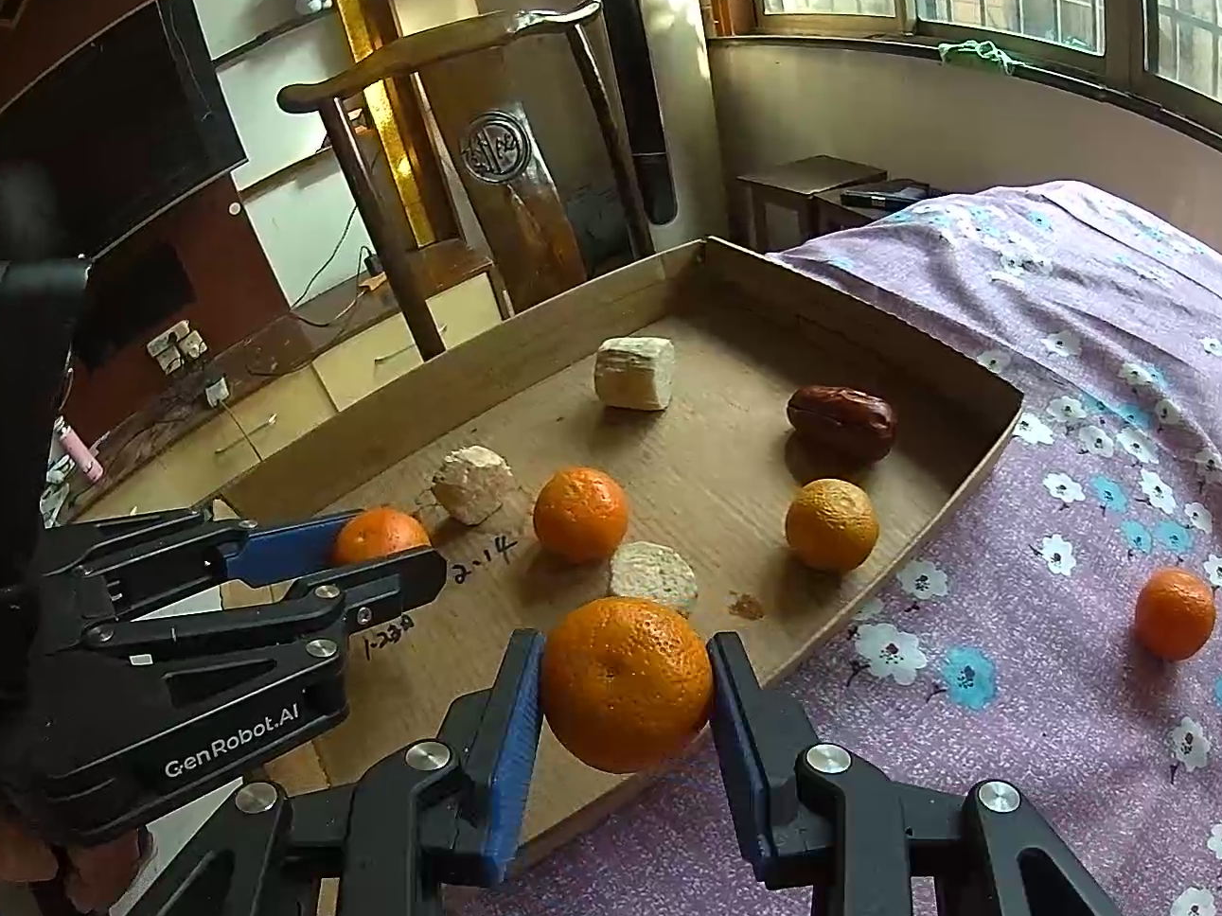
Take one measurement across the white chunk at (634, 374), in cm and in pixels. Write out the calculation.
Physical span ≈ 3.2 cm
Edges: (634, 337), (634, 409)
Span in the image = 409 − 337 = 72 px
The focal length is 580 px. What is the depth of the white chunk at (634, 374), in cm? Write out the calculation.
Distance from the camera = focal length × physical span ÷ span in the image = 580 × 3.2 ÷ 72 = 25.8 cm
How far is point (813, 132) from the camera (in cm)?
146.4
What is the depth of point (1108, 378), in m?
0.243
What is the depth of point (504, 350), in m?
0.285
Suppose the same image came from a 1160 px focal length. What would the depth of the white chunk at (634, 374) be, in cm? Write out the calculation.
Distance from the camera = focal length × physical span ÷ span in the image = 1160 × 3.2 ÷ 72 = 51.6 cm
